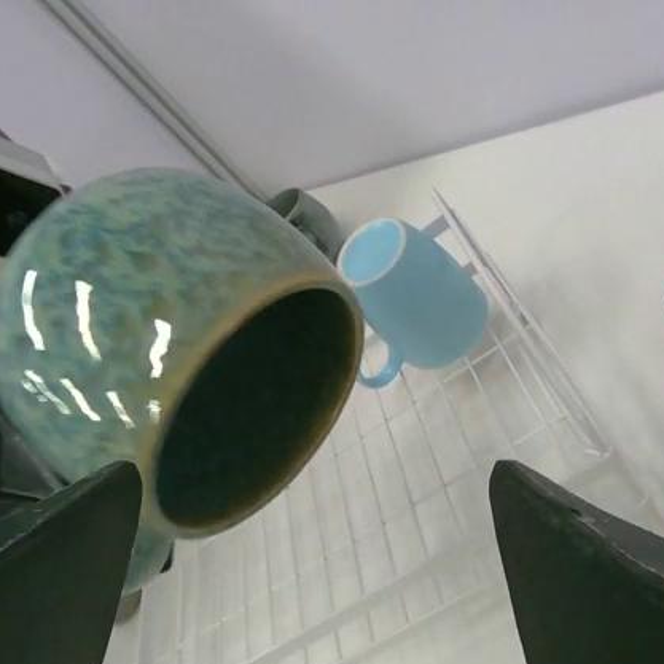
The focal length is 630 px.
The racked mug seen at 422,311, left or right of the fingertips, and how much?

7.0 cm to the right

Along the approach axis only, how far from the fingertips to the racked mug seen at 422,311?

24.2 cm

